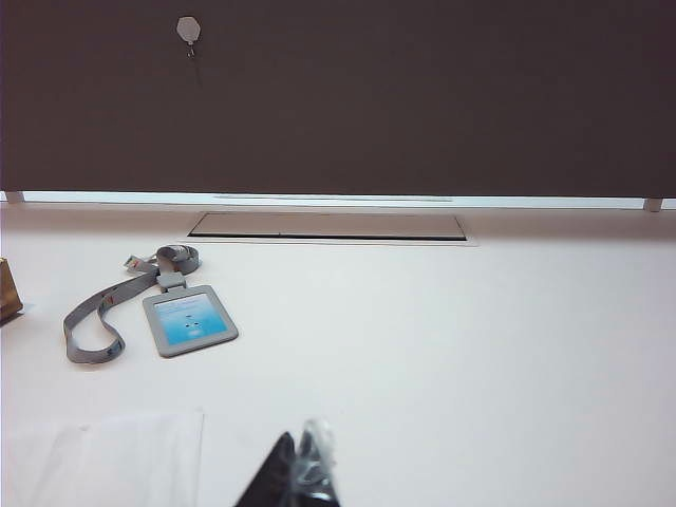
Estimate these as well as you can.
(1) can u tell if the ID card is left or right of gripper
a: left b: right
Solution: a
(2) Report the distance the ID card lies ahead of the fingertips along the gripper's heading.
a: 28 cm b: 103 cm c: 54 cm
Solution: a
